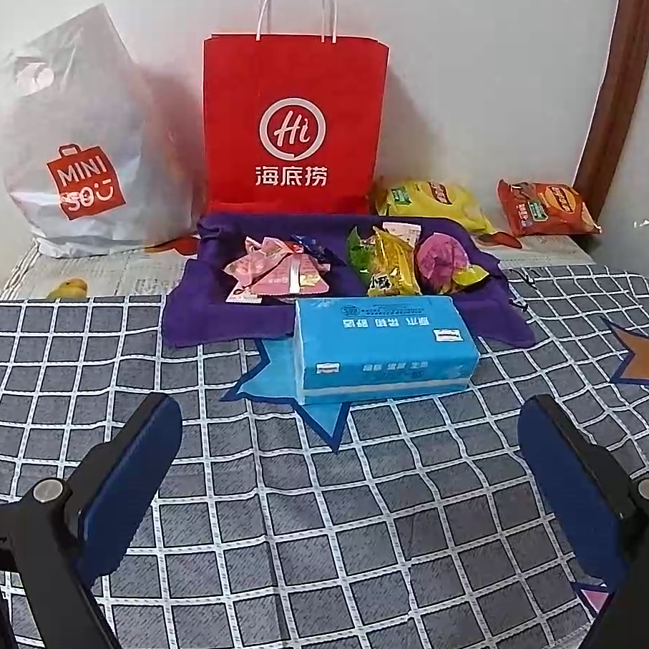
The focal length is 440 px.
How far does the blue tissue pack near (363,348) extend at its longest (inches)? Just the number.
6.3
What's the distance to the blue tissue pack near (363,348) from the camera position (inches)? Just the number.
14.3
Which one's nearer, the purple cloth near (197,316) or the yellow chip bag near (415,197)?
purple cloth
